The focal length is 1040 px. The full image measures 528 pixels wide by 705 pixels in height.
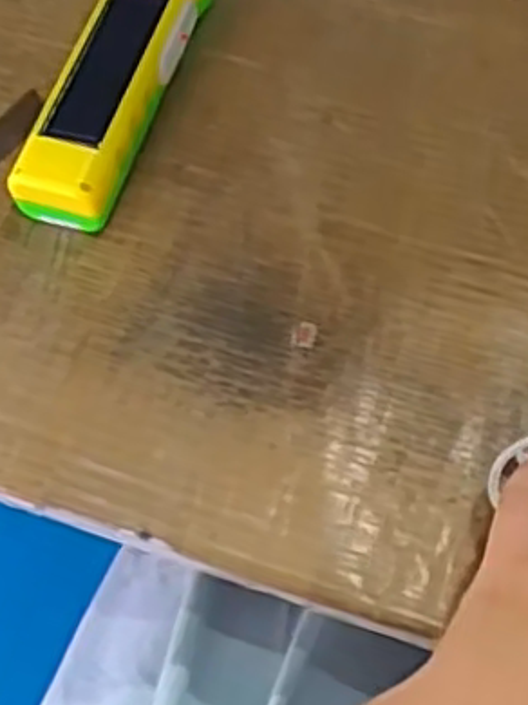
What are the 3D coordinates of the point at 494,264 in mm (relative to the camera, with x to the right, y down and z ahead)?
(98, -37, 437)

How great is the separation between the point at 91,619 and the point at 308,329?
0.18 m

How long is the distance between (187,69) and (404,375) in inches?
7.55

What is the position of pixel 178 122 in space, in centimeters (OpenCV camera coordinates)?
(-4.1, -10.9, 48.6)

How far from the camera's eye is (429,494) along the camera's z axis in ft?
1.29

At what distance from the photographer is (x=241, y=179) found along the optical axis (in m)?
0.47

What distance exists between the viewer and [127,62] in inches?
17.94

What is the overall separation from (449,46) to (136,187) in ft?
0.56

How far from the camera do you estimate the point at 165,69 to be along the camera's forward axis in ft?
1.55

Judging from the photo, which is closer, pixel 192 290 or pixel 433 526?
pixel 433 526

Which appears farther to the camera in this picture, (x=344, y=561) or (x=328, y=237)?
(x=328, y=237)

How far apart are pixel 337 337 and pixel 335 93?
0.434 ft

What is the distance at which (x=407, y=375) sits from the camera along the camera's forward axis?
418mm

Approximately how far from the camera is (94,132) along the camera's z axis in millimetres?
445

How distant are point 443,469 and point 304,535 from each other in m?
0.06

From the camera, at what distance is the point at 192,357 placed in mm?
426

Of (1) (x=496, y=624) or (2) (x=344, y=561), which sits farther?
(2) (x=344, y=561)

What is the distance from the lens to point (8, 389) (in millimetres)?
423

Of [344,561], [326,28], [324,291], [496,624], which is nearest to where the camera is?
[496,624]

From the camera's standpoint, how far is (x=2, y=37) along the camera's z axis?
52.4cm

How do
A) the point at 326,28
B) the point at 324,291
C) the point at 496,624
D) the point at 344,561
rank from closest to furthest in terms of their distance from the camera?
the point at 496,624, the point at 344,561, the point at 324,291, the point at 326,28

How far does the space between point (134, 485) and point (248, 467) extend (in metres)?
0.04

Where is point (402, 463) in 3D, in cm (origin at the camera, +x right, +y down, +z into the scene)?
(5.3, 4.2, 40.1)
